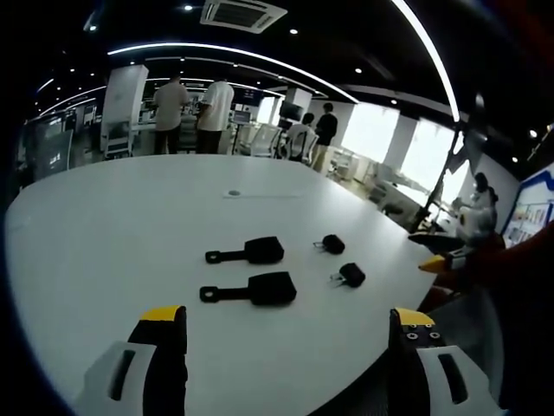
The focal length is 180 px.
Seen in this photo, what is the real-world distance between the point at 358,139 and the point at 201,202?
5.39m

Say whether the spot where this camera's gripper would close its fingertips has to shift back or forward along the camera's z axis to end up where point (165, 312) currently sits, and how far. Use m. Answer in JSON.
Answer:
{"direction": "back", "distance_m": 0.037}

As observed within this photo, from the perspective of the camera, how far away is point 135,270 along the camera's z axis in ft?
0.78

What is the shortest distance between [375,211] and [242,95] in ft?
9.68

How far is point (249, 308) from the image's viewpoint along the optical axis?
263 millimetres

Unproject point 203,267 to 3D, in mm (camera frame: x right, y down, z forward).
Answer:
(-149, 83, 304)

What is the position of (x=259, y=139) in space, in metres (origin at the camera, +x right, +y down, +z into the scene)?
(-0.410, -1.281, 2.624)

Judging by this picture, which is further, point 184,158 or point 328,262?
point 184,158

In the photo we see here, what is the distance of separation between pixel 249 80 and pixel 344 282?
22.744ft

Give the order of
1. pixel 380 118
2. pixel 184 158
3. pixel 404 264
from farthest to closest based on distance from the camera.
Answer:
pixel 380 118 → pixel 184 158 → pixel 404 264

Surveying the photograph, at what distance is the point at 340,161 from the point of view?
423.6 cm

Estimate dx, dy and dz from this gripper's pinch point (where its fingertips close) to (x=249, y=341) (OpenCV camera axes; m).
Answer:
(-0.054, 0.109, 0.098)

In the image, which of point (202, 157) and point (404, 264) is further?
point (202, 157)

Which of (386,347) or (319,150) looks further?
(319,150)

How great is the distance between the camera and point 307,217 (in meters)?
0.57

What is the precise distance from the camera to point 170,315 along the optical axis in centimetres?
7.7

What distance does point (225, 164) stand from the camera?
2.788 feet

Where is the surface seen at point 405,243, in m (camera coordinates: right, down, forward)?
(0.478, 0.085, 0.616)

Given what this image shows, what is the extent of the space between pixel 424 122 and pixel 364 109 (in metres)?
1.88

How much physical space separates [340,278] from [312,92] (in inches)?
255.09

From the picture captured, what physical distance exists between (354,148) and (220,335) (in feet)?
18.59

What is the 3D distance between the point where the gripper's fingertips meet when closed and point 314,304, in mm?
209

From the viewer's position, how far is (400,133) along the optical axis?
371.3cm

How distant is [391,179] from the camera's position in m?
3.09

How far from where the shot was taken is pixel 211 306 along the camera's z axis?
0.803ft

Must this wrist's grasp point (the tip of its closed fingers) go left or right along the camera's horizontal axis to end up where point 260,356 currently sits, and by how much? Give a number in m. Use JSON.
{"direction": "left", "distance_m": 0.037}

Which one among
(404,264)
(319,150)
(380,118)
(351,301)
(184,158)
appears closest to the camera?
(351,301)
